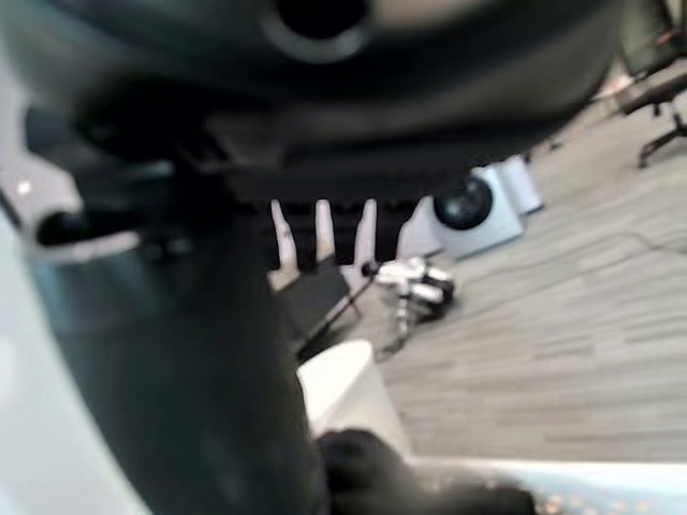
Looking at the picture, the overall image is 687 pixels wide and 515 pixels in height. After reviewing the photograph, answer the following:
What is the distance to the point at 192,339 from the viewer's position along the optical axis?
64 millimetres

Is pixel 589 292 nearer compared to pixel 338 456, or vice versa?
pixel 338 456

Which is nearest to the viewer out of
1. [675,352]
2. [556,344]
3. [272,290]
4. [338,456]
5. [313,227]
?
[272,290]

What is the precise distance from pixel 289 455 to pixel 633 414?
916 millimetres

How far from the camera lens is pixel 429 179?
0.233ft

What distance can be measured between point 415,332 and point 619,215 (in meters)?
1.145

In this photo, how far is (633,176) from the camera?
188.6 centimetres

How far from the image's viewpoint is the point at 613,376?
793mm

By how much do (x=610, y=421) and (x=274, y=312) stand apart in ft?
3.037

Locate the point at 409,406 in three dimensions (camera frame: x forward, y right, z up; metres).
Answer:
(1.137, 0.243, -0.482)

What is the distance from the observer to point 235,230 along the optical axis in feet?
0.221

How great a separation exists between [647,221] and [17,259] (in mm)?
1922

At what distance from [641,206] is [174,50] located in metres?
2.061

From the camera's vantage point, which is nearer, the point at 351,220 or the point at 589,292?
the point at 351,220

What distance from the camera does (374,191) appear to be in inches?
3.00

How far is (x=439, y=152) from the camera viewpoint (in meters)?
0.061

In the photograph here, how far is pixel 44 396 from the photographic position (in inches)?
9.48

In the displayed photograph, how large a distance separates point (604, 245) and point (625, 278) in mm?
351

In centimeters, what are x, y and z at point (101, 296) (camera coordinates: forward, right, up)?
(5.7, -4.3, -0.5)

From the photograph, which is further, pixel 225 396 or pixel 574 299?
pixel 574 299

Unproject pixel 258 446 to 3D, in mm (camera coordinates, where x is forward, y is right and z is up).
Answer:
(77, -20, -42)

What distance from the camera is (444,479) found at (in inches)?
8.59

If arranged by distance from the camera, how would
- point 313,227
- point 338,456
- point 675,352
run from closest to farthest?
point 313,227 < point 338,456 < point 675,352
